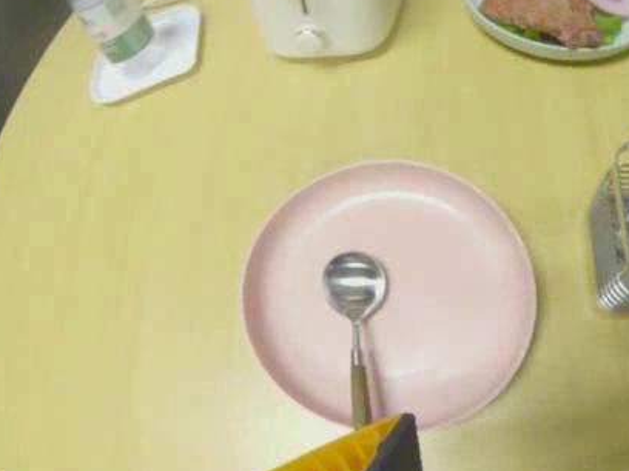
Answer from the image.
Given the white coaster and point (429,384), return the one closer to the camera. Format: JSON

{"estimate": "point (429,384)"}

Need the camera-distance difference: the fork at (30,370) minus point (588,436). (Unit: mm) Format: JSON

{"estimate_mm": null}

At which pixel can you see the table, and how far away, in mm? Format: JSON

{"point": [178, 163], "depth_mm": 464}

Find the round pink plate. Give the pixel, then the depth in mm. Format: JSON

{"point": [455, 271], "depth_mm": 347}

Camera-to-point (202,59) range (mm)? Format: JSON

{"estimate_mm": 515}

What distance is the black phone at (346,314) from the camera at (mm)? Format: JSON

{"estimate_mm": null}

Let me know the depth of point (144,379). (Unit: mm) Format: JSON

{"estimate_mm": 396}

